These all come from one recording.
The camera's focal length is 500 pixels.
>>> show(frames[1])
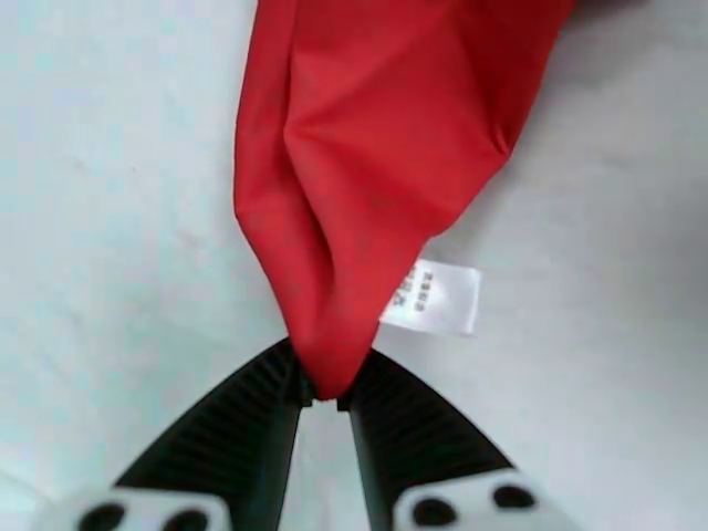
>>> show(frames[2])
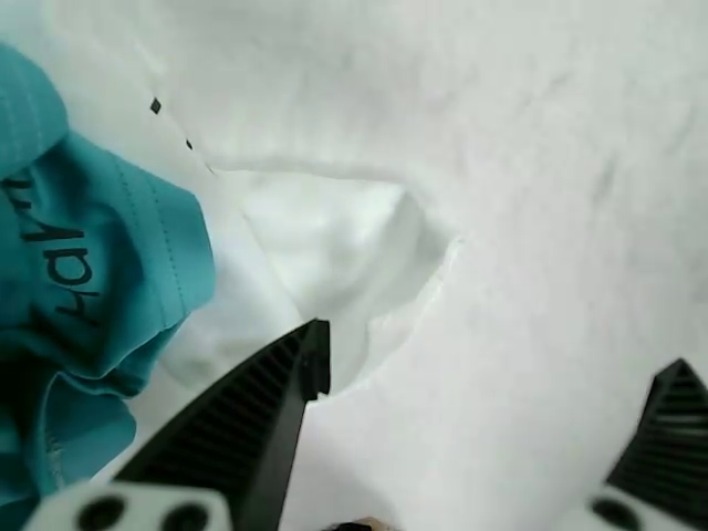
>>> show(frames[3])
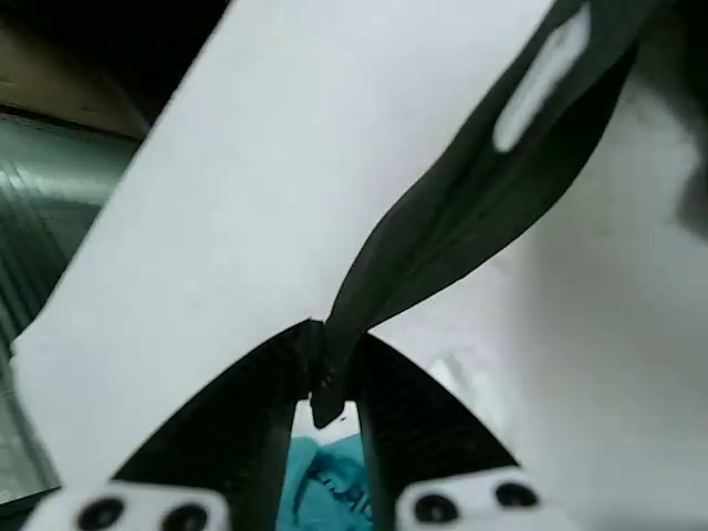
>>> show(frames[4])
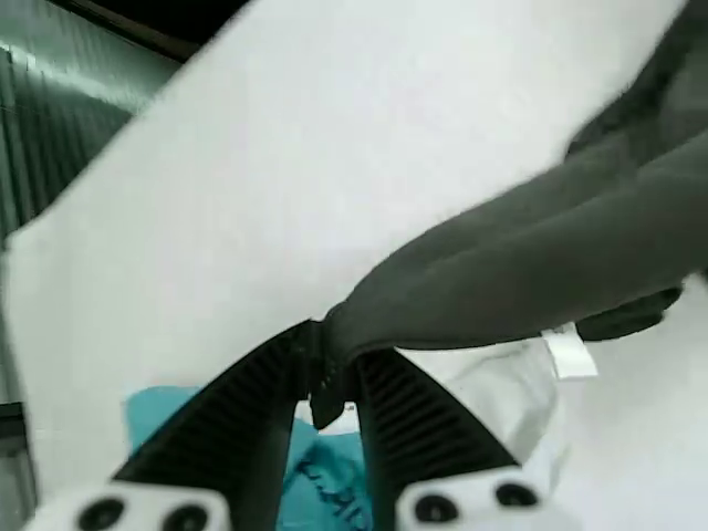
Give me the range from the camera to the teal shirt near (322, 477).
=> 27.2 centimetres
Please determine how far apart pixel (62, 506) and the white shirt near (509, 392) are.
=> 23.1 centimetres
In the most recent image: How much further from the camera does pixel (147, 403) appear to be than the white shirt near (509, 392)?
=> 6.1 centimetres
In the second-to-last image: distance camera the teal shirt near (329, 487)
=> 32.6 centimetres
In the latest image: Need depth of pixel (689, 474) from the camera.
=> 22.5 centimetres
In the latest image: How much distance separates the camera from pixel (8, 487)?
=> 51.7 centimetres
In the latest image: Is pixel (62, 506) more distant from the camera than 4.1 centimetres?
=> Yes
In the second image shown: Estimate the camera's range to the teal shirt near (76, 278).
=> 16.3 centimetres
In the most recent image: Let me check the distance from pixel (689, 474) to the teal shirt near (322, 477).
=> 17.7 centimetres
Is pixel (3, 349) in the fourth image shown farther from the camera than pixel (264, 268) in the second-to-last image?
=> Yes
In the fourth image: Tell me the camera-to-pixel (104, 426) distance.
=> 44.2 centimetres
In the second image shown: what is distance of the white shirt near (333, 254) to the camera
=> 18.4 centimetres
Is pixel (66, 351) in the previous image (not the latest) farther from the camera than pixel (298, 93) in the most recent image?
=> Yes
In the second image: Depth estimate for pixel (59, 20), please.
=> 13.4 centimetres
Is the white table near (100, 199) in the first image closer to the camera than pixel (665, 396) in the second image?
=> No
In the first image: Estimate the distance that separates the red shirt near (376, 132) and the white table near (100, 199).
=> 12.0 centimetres
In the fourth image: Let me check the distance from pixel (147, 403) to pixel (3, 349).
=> 33.9 centimetres
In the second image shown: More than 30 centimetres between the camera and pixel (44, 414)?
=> No
